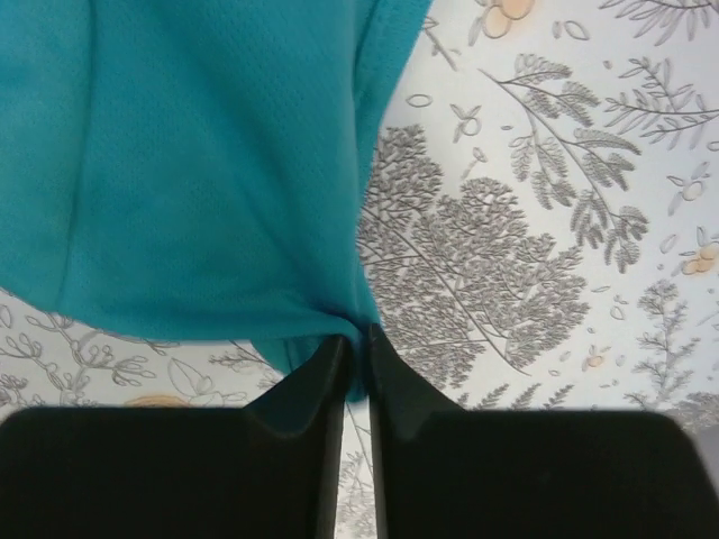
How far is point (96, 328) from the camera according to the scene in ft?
0.55

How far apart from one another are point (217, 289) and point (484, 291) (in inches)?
4.25

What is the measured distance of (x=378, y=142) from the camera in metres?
0.14

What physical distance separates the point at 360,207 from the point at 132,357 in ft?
0.38

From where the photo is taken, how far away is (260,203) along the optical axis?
143 millimetres

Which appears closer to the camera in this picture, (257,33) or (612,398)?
(257,33)

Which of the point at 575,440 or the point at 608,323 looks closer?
the point at 575,440

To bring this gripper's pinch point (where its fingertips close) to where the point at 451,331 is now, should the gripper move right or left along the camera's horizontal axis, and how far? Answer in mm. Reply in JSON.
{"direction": "right", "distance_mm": 42}

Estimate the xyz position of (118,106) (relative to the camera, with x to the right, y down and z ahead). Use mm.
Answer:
(-70, -49, 126)

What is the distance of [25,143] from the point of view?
125mm

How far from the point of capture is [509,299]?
0.628 feet

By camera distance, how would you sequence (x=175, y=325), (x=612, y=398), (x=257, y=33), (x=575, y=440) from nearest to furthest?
(x=575, y=440) → (x=257, y=33) → (x=175, y=325) → (x=612, y=398)

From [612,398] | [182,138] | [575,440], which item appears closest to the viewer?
[575,440]

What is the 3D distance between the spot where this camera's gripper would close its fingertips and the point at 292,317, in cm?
2.5

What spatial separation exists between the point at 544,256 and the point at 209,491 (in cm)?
16.5

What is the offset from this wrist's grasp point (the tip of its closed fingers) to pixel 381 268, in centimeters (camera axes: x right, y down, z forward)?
(1.0, -2.1, 2.4)

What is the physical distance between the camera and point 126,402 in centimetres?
20.0

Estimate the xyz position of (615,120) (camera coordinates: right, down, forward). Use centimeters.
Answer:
(8.7, -5.2, 14.8)

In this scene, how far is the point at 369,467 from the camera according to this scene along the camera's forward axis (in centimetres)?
25.8

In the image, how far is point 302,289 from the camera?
0.16m

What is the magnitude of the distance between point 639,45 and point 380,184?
0.09 metres

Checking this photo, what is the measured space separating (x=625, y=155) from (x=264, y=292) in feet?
0.46

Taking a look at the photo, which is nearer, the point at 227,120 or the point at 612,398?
the point at 227,120

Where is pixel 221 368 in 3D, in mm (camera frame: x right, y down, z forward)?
(-61, 42, 195)

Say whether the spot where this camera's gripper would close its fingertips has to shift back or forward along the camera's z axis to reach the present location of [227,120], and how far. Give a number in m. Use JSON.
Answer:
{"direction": "back", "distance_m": 0.021}

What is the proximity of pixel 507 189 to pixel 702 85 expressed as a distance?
2.75 inches

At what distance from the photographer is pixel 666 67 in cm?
14.0
